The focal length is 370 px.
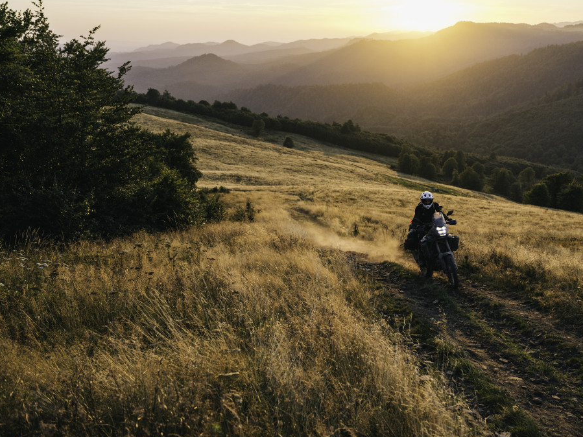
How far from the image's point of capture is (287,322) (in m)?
5.32

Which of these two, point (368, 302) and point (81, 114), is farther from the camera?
point (81, 114)

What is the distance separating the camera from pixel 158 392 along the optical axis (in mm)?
3398

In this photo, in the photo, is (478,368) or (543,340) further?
(543,340)

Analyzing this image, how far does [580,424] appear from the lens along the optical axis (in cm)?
393

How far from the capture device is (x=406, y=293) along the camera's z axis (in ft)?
28.0

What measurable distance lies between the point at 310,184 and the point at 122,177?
32517 mm

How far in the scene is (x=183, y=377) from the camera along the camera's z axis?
3.64 metres

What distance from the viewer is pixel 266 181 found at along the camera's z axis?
45.7 meters

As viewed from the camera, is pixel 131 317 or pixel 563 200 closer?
pixel 131 317

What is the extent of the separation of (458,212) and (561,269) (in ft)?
87.4

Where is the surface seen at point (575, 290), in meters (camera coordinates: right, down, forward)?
(5.97, 1.52, 7.23)

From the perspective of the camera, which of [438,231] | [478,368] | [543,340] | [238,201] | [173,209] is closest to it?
[478,368]

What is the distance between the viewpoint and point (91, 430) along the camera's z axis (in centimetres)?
312

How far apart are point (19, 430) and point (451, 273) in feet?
26.9

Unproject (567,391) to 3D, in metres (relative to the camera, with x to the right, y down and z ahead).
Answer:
(3.57, 2.24, 4.51)

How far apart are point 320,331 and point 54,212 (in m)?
10.7

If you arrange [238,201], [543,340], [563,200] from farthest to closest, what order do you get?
[563,200] > [238,201] > [543,340]

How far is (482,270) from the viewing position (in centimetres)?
951

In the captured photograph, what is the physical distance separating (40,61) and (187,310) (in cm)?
1557

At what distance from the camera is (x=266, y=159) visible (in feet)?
201

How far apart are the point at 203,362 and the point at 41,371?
5.85 ft

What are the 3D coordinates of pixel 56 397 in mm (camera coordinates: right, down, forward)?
(-2095, 1612, 3640)
